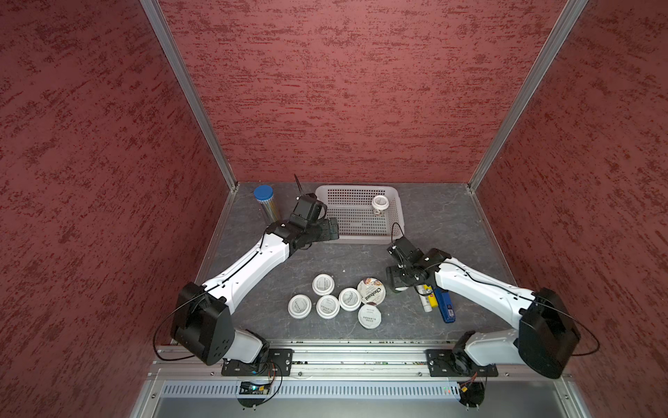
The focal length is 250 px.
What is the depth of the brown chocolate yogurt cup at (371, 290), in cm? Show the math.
Edges: (371, 277), (371, 304)
True size ≈ 8.9 cm
Size in the image = 304 − 277 = 27 px
Depth = focal length × true size / size in the image = 250 × 8.9 / 27 = 82.4 cm
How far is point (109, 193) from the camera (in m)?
0.604
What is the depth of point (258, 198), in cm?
92.3
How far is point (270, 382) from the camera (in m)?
0.717
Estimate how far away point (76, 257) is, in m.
0.532
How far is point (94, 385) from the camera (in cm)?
57.6
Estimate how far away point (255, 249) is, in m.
0.529
